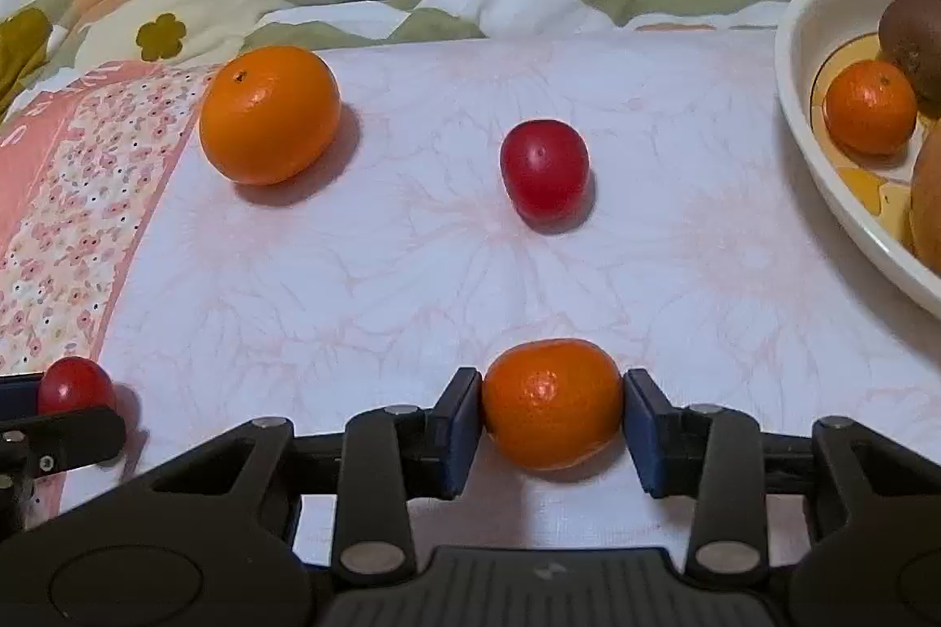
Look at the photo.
breadth of the small red tomato-like fruit near (541,156):
28mm.
range to the white bowl:
228mm.
